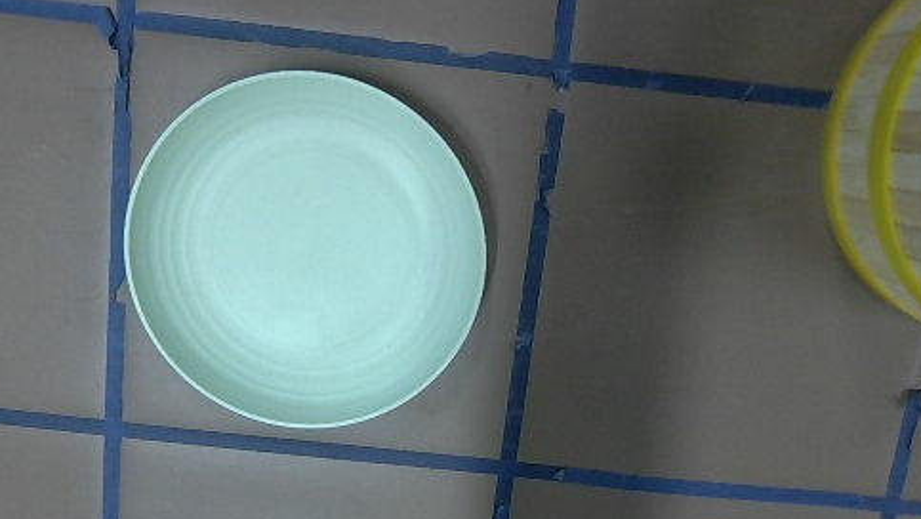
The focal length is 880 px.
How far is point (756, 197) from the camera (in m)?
0.51
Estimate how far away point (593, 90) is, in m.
0.50
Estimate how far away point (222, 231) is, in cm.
50.8
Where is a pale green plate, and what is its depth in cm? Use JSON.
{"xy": [306, 243], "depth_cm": 51.1}
